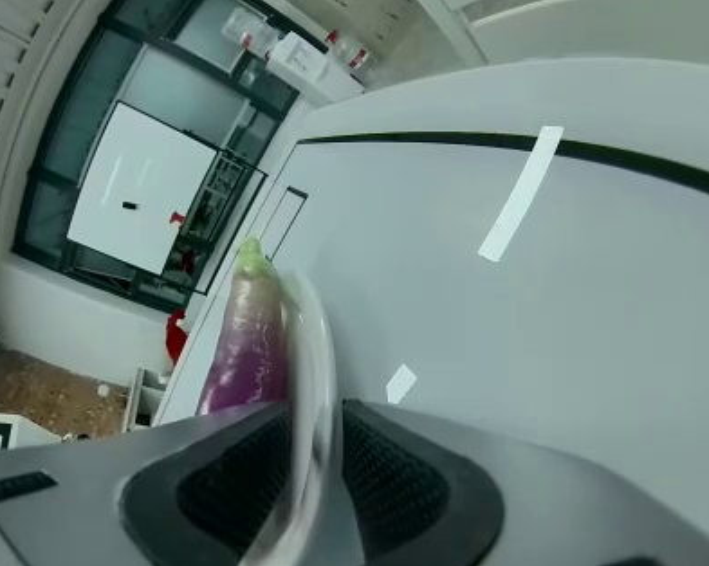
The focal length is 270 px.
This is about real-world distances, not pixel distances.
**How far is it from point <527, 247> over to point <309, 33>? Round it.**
Roughly 3.2 m in a straight line.

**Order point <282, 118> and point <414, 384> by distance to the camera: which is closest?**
Point <414, 384> is closest.

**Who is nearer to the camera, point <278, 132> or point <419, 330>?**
Point <419, 330> is closest.

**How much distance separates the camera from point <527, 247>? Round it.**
Roughly 0.1 m.

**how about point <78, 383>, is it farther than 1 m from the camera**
yes

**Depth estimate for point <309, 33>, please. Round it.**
It's roughly 2.1 m from the lens.

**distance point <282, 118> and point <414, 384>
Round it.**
Somewhere around 3.0 m.

